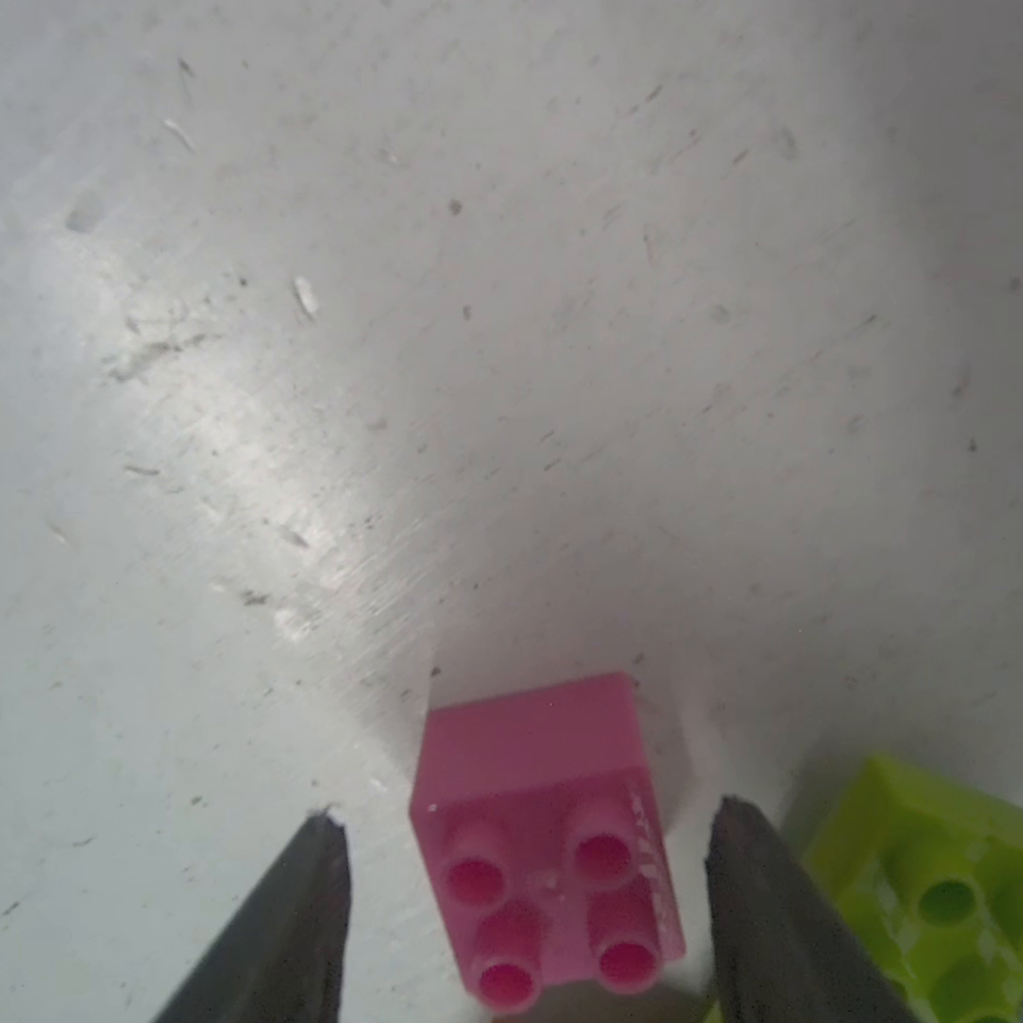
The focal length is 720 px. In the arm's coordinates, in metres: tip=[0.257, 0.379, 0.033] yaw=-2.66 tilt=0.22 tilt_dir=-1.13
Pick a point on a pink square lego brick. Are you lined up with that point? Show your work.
Pink square lego brick: at (547, 854)
Where the gripper would land: (487, 836)
Offset right in the picture ~ 0.008 m
Offset up in the picture ~ -0.002 m
Picture right, in the arm's axes = (cos(yaw), sin(yaw)) = (cos(-2.66), sin(-2.66)) = (-0.886, -0.463)
Picture up, in the arm's axes = (-sin(yaw), cos(yaw)) = (0.463, -0.886)
Move = offset right * picture right + offset up * picture up = 0.008 * (-0.886, -0.463) + (-0.002) * (0.463, -0.886) = (-0.008, -0.002) m
Target = tip + move = (0.257, 0.379) + (-0.008, -0.002) = (0.249, 0.377) m
Distance to move = sqrt((-0.008)**2 + (-0.002)**2) = 0.008 m
Lined up (within 0.02 m)? 0.008 < 0.02, so yes
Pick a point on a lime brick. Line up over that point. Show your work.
Lime brick: at (958, 885)
Where the gripper would land: (487, 836)
Offset right in the picture ~ 0.063 m
Offset up in the picture ~ -0.006 m
Picture right, in the arm's axes = (cos(yaw), sin(yaw)) = (cos(-2.66), sin(-2.66)) = (-0.886, -0.463)
Picture up, in the arm's axes = (-sin(yaw), cos(yaw)) = (0.463, -0.886)
Move = offset right * picture right + offset up * picture up = 0.063 * (-0.886, -0.463) + (-0.006) * (0.463, -0.886) = (-0.059, -0.024) m
Target = tip + move = (0.257, 0.379) + (-0.059, -0.024) = (0.198, 0.355) m
Distance to move = sqrt((-0.059)**2 + (-0.024)**2) = 0.064 m
Lined up before the move (within 0.02 m)? 0.064 >= 0.02, so no
